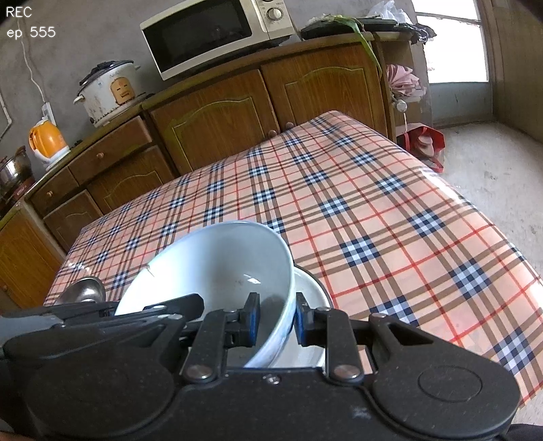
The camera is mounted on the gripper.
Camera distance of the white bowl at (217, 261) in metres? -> 0.174 metres
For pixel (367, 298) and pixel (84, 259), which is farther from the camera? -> pixel (84, 259)
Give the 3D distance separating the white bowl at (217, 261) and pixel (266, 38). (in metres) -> 0.777 metres
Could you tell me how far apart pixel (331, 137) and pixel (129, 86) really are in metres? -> 0.808 metres
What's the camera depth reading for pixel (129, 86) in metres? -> 0.746 metres
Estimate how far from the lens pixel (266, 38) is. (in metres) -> 0.614 metres
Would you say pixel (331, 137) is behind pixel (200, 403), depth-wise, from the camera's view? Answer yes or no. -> yes
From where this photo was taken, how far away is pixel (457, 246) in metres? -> 0.241 metres
